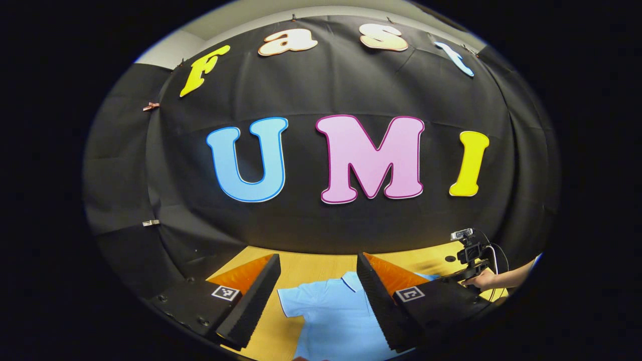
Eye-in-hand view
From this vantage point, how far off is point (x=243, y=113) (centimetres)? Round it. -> roughly 46 centimetres
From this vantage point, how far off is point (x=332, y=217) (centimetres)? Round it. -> roughly 55 centimetres
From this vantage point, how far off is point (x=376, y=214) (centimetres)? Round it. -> roughly 54 centimetres
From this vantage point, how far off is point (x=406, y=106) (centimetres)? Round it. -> roughly 43 centimetres
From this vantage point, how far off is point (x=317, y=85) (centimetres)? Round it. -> roughly 44 centimetres
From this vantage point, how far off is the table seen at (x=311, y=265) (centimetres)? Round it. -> roughly 60 centimetres
